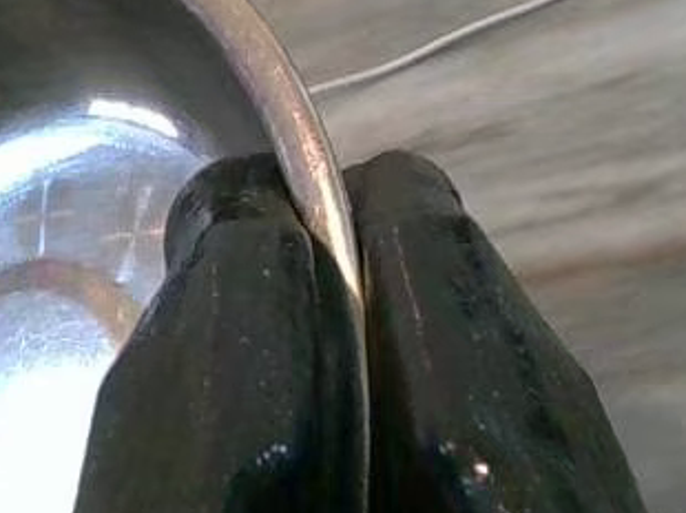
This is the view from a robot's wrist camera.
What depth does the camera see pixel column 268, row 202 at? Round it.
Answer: approx. 8 cm
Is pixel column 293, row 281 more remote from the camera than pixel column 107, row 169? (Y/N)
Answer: N
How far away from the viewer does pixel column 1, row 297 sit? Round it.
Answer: approx. 16 cm
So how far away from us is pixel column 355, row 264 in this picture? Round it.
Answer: approx. 8 cm
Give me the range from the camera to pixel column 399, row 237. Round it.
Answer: approx. 8 cm
